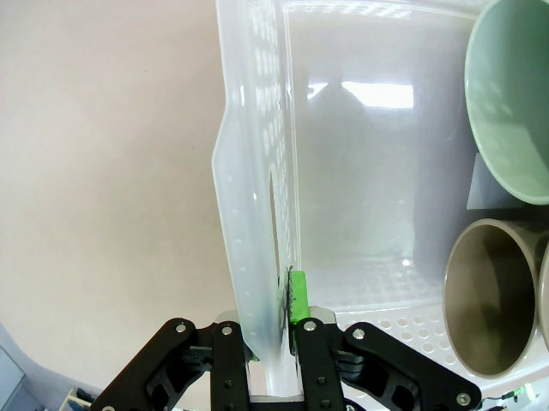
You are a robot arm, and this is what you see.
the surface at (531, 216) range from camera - 6.9 inches
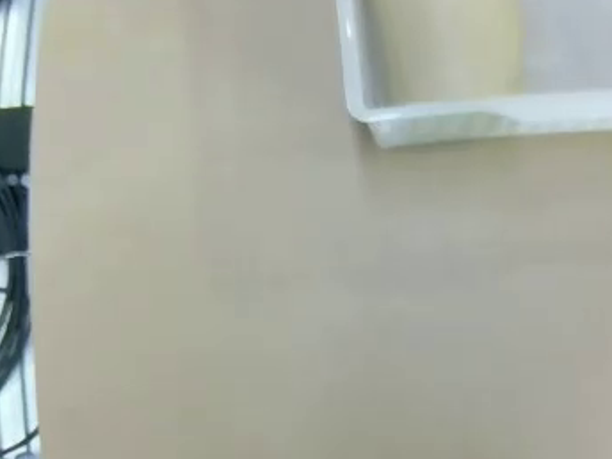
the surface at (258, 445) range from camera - 12.1 inches
